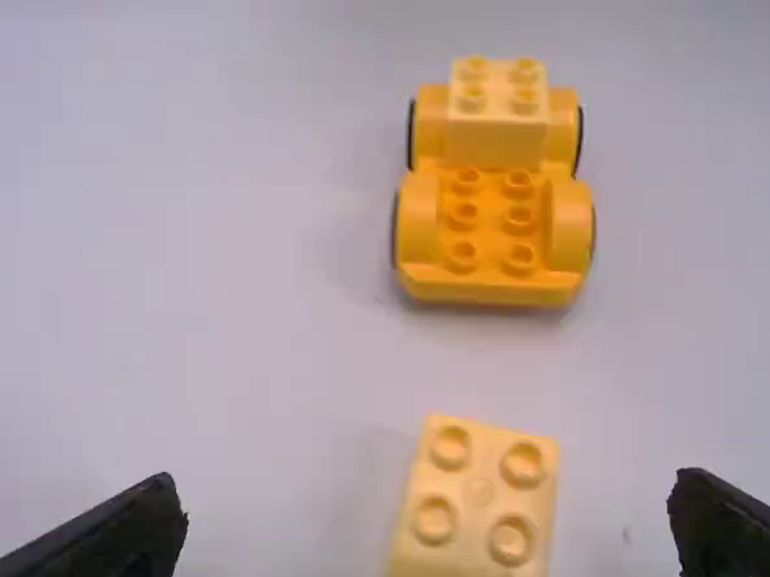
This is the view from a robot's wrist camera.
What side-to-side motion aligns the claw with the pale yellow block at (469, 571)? right: 8 millimeters
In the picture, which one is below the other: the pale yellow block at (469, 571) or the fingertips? the pale yellow block at (469, 571)
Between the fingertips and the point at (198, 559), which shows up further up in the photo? the fingertips
